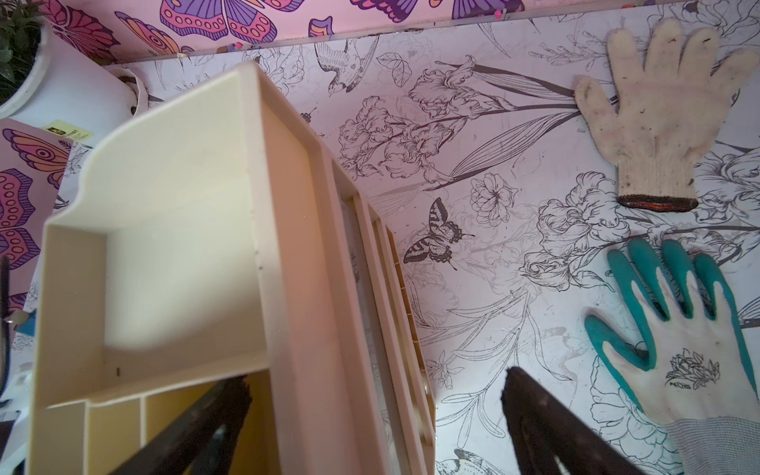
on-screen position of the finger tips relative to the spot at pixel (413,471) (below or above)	above
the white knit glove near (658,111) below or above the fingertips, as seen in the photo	above
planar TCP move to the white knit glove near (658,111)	32.2 centimetres right and 6.7 centimetres up
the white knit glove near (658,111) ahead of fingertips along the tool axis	26.9 centimetres
